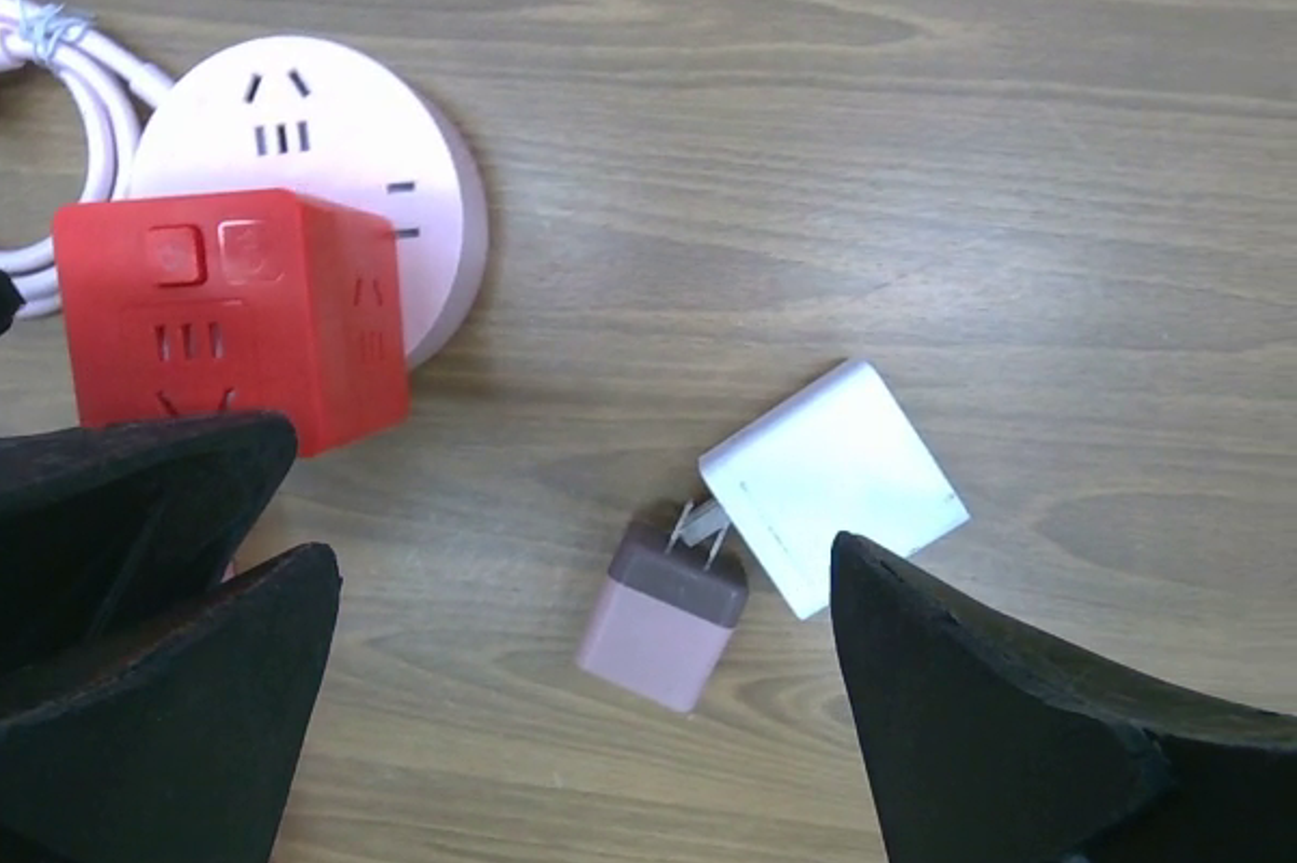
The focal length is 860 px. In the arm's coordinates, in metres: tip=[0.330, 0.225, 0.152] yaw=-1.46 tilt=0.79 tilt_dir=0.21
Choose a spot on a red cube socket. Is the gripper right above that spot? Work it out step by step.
Red cube socket: pixel (221, 303)
Going straight down, the gripper lands at: (635, 475)
Gap right in the image ≈ -0.083 m
Gap up in the image ≈ 0.049 m
Image right, in the arm's axes = (cos(yaw), sin(yaw)) = (cos(-1.46), sin(-1.46)) = (0.111, -0.994)
Image up, in the arm's axes = (-sin(yaw), cos(yaw)) = (0.994, 0.111)
Move = gap right · image right + gap up · image up = -0.083 · (0.111, -0.994) + 0.049 · (0.994, 0.111) = (0.039, 0.088) m
New position = tip + move = (0.330, 0.225) + (0.039, 0.088) = (0.369, 0.313) m
Length of the move = √(0.039² + 0.088²) = 0.096 m
Lined up (within 0.02 m)? 0.096 ≥ 0.02, so no
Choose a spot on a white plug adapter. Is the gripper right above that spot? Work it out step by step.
White plug adapter: pixel (292, 111)
Going straight down, the gripper lands at: (635, 475)
Gap right in the image ≈ -0.092 m
Gap up in the image ≈ 0.108 m
Image right, in the arm's axes = (cos(yaw), sin(yaw)) = (cos(-1.46), sin(-1.46)) = (0.111, -0.994)
Image up, in the arm's axes = (-sin(yaw), cos(yaw)) = (0.994, 0.111)
Move = gap right · image right + gap up · image up = -0.092 · (0.111, -0.994) + 0.108 · (0.994, 0.111) = (0.097, 0.103) m
New position = tip + move = (0.330, 0.225) + (0.097, 0.103) = (0.427, 0.328) m
Length of the move = √(0.097² + 0.103²) = 0.141 m
Lined up (within 0.02 m)? 0.141 ≥ 0.02, so no
